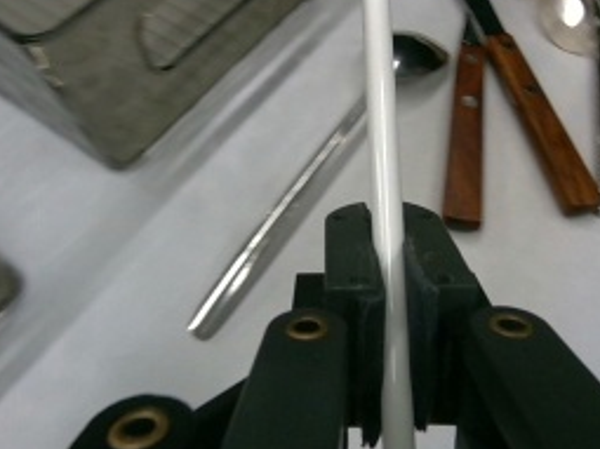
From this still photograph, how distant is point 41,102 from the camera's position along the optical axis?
0.211m

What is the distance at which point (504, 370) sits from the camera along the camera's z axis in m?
0.060

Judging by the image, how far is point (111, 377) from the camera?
18.8 centimetres

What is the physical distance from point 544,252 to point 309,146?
0.108 meters

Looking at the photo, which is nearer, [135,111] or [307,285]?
[307,285]

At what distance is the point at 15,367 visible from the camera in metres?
0.192

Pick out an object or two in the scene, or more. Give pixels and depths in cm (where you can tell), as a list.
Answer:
- long white stick (380, 92): 9.7 cm
- clear plastic spoon (570, 8)

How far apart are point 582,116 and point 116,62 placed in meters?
0.201

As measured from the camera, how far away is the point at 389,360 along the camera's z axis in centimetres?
8.3

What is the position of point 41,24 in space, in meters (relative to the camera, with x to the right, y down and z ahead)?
(-0.135, -0.105, 0.273)

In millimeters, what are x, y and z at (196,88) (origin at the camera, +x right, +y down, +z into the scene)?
(-47, -62, 234)

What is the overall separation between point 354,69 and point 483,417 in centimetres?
20.8

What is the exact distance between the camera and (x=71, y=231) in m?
0.217

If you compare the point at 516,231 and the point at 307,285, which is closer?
the point at 307,285

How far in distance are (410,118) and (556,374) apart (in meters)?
0.187

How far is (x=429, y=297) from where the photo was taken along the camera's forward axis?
0.076m

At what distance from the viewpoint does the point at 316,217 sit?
21.2cm

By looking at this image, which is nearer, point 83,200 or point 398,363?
point 398,363
